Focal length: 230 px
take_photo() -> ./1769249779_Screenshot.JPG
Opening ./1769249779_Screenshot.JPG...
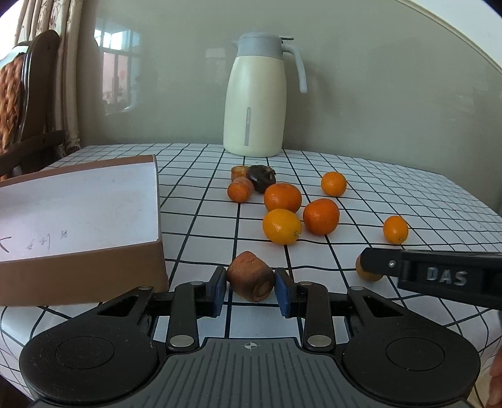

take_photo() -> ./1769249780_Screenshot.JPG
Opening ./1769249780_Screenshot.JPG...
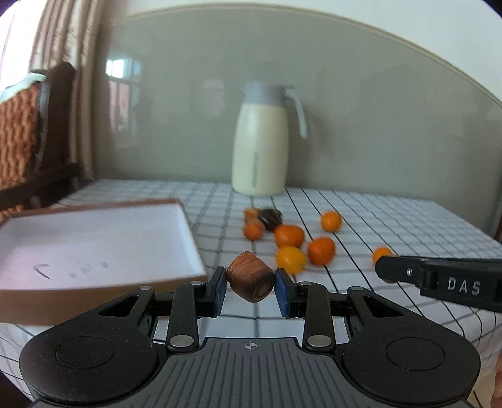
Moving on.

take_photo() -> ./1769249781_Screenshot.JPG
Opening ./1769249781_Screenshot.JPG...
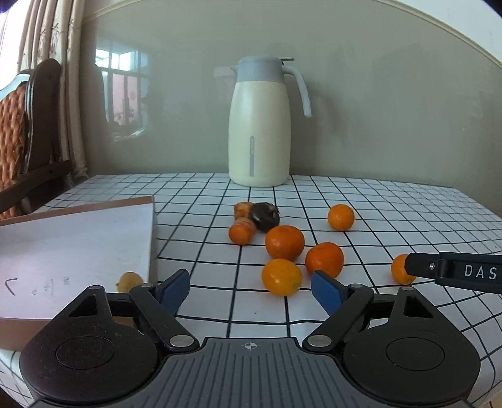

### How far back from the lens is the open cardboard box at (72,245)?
The open cardboard box at (72,245) sits about 25.0 centimetres away.

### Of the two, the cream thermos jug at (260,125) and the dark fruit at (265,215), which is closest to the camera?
the dark fruit

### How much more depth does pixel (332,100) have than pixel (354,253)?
About 24.6 centimetres further away.

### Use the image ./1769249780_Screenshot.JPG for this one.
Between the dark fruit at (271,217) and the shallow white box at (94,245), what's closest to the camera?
The shallow white box.

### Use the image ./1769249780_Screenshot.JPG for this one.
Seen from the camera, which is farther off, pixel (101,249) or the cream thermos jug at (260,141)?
My answer is the cream thermos jug at (260,141).

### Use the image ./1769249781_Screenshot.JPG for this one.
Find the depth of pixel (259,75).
About 38.7 centimetres.

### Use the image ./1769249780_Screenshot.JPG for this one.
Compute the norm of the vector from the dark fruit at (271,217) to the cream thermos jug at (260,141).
It comes to 21.1 centimetres.

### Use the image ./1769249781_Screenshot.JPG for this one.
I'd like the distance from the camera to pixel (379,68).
Looks like 45.7 centimetres.

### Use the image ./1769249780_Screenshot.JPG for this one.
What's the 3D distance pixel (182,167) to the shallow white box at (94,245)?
About 42.0 centimetres, straight-line.

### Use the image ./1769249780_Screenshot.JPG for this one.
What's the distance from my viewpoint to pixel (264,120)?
48.8 centimetres or so.

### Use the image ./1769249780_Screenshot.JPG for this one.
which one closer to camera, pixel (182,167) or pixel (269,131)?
Pretty sure it's pixel (269,131).

